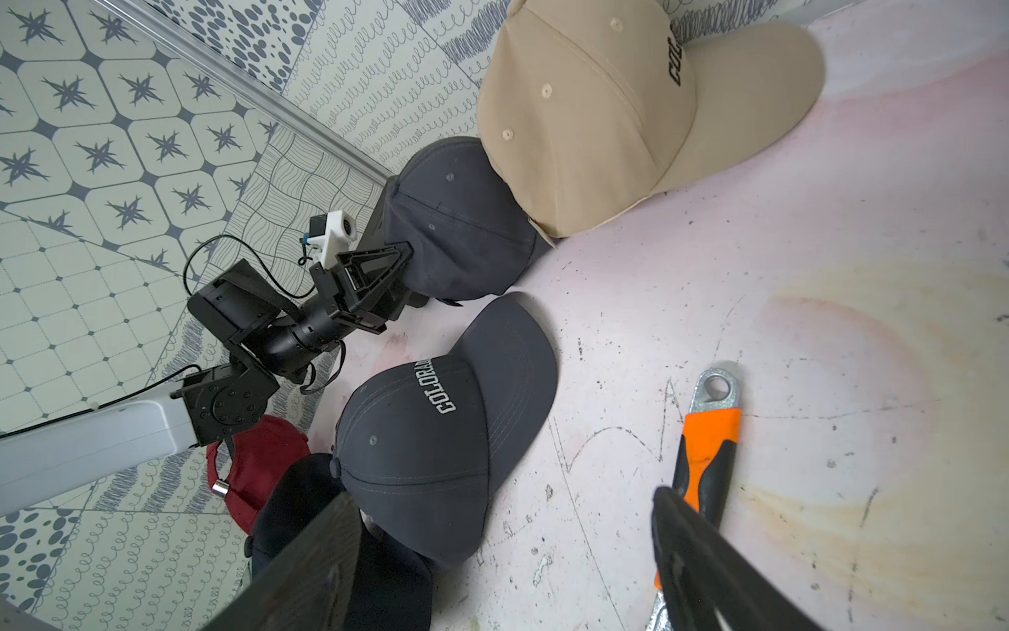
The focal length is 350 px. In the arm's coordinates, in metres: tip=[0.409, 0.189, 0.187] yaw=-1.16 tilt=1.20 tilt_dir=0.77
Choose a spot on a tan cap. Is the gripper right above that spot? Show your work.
Tan cap: pixel (600, 109)
Where the gripper would land: (706, 541)
Offset right in the image ≈ 0.035 m, after correcting for the viewing angle (in raw pixels, the point is left of the landing spot)
Offset up in the image ≈ 0.226 m
Image right, in the arm's axes = (cos(yaw), sin(yaw)) = (cos(-1.16), sin(-1.16)) = (0.399, -0.917)
Image up, in the arm's axes = (-sin(yaw), cos(yaw)) = (0.917, 0.399)
Move = offset right * image right + offset up * image up = 0.035 * (0.399, -0.917) + 0.226 * (0.917, 0.399) = (0.221, 0.058) m
New position = tip + move = (0.409, 0.189) + (0.221, 0.058) = (0.630, 0.247) m
Length of the move = sqrt(0.221^2 + 0.058^2) = 0.228 m
Lined up (within 0.02 m)? 0.228 >= 0.02, so no
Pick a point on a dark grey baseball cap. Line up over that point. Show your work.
Dark grey baseball cap: pixel (458, 230)
Where the gripper would land: (706, 541)
Offset right in the image ≈ -0.123 m
Offset up in the image ≈ 0.238 m
Image right, in the arm's axes = (cos(yaw), sin(yaw)) = (cos(-1.16), sin(-1.16)) = (0.399, -0.917)
Image up, in the arm's axes = (-sin(yaw), cos(yaw)) = (0.917, 0.399)
Move = offset right * image right + offset up * image up = -0.123 * (0.399, -0.917) + 0.238 * (0.917, 0.399) = (0.169, 0.208) m
New position = tip + move = (0.409, 0.189) + (0.169, 0.208) = (0.578, 0.397) m
Length of the move = sqrt(0.169^2 + 0.208^2) = 0.268 m
Already lined up (within 0.02 m)? 0.268 >= 0.02, so no
